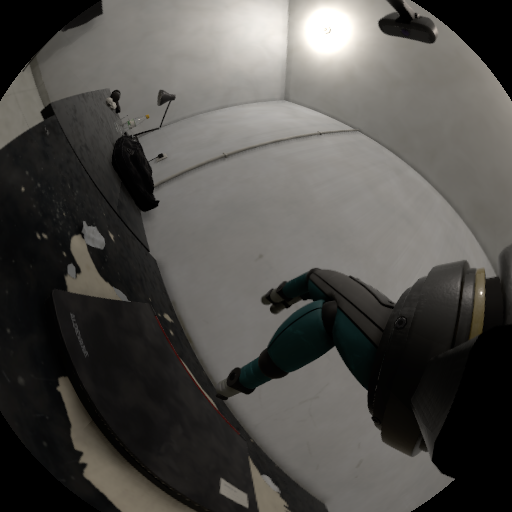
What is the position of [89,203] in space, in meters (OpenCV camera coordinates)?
(-0.348, -0.110, 0.251)

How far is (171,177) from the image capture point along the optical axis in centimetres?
88.2

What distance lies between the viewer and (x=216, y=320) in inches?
20.97

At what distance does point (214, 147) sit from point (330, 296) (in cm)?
129.0

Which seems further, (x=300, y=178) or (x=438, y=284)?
(x=300, y=178)

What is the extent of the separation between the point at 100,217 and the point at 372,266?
34.70 inches

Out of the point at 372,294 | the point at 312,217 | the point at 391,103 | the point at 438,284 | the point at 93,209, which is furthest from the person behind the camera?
the point at 391,103

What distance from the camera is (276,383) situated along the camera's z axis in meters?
0.435

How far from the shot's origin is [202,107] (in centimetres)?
151.3

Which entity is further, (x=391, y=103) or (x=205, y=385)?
(x=391, y=103)

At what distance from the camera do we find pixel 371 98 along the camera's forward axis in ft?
3.214

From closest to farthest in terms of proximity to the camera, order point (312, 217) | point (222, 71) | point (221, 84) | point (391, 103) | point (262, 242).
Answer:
1. point (262, 242)
2. point (312, 217)
3. point (391, 103)
4. point (222, 71)
5. point (221, 84)

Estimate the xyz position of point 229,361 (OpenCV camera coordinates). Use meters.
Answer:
(-0.079, 0.314, 0.470)

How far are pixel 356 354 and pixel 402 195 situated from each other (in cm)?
128.7

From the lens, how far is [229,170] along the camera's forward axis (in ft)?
2.980

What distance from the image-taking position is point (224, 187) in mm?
834

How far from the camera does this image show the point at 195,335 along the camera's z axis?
1.664 ft

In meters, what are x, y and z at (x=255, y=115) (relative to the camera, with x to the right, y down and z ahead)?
(-0.005, -1.416, 1.435)

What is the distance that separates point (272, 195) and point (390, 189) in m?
0.794

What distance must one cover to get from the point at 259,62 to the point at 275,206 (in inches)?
85.35

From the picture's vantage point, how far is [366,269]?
1.998 feet

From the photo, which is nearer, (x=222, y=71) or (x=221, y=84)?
(x=222, y=71)

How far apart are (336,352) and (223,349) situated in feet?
1.154
